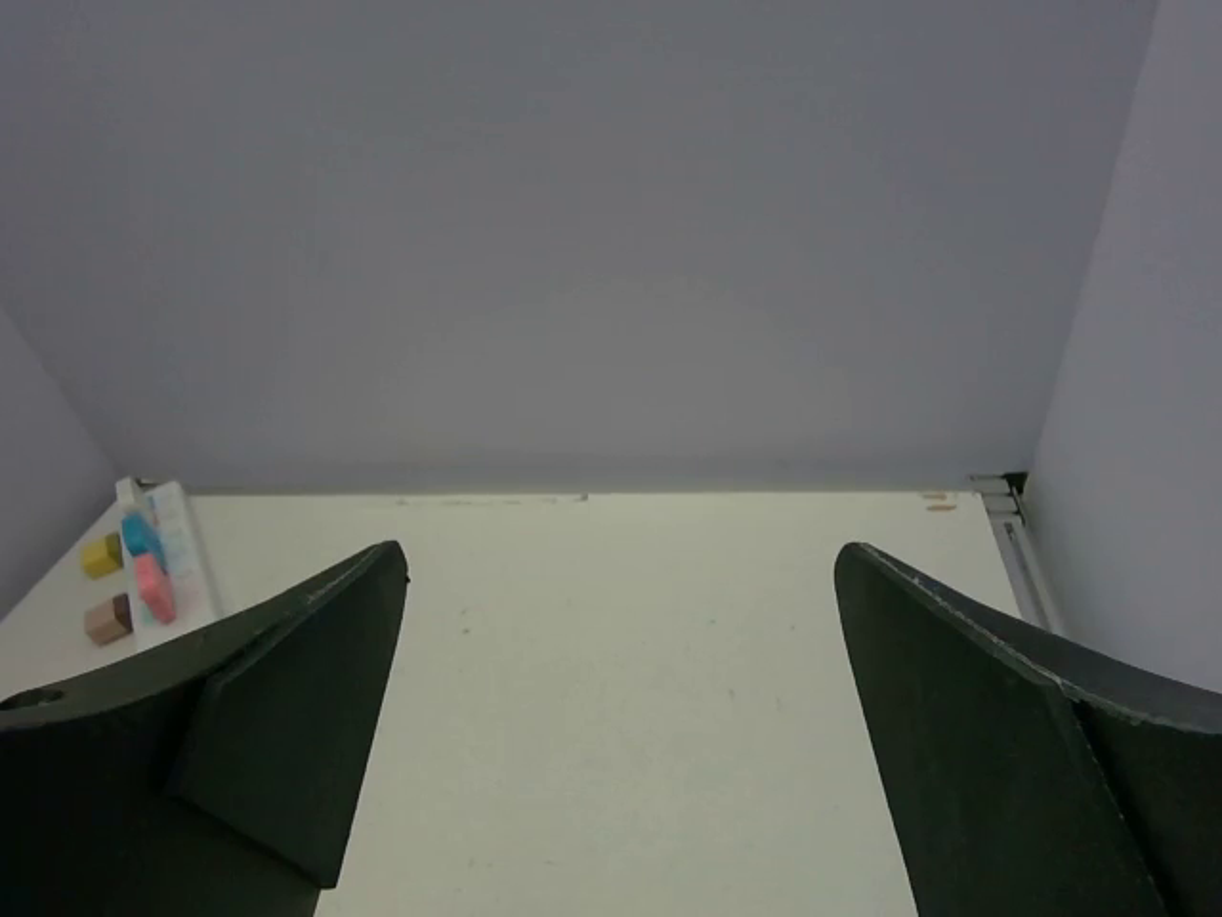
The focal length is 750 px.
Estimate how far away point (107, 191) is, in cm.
77.0
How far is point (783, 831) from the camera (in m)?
0.565
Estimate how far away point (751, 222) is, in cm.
70.3
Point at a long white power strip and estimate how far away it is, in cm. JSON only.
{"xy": [197, 606], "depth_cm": 82.4}
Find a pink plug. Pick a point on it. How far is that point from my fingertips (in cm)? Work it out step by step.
Where the fingertips would meet: at (619, 561), depth: about 14.9 cm
Pink plug: at (149, 581), depth: about 75.0 cm
Forward = object depth - fingertip depth = 75.0 - 14.9 = 60.1 cm
Right of the fingertips: about -48.0 cm
Down from the fingertips: about 9.4 cm
Straight-line distance = sqrt(forward^2 + right^2 + down^2) = sqrt(60.1^2 + (-48.0)^2 + 9.4^2) = 77.5 cm
